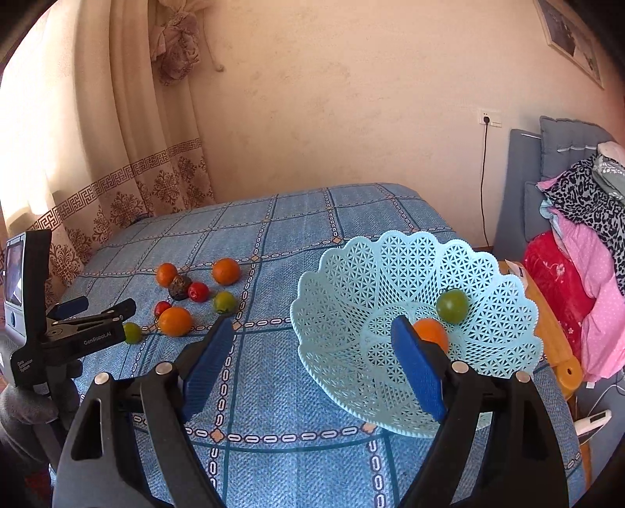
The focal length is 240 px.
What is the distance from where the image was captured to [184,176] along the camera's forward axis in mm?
1070

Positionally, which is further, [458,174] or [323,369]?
[458,174]

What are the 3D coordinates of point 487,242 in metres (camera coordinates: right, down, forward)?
(1.193, -0.092, 1.289)

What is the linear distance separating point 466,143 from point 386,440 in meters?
1.365

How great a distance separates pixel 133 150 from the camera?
0.601 metres

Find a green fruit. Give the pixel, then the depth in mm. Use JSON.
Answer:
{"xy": [452, 305], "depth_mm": 194}

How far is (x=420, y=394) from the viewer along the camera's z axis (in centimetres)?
7.2

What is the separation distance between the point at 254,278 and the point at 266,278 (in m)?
0.021

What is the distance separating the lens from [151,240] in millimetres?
459

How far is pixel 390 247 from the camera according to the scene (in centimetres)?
25.8

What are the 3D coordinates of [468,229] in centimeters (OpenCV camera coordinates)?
(98.4, -16.7, 125.4)

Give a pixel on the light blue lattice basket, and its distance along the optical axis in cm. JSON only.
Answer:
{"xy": [375, 274], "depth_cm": 25.5}

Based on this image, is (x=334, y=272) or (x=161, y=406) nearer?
(x=161, y=406)

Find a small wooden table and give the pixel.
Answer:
(547, 324)

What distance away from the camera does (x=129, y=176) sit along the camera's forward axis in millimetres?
583

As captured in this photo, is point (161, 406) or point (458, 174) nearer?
point (161, 406)

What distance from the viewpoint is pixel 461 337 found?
0.190m

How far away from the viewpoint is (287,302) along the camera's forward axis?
0.903 ft

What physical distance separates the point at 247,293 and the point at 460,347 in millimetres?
252

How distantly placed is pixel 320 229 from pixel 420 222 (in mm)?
171
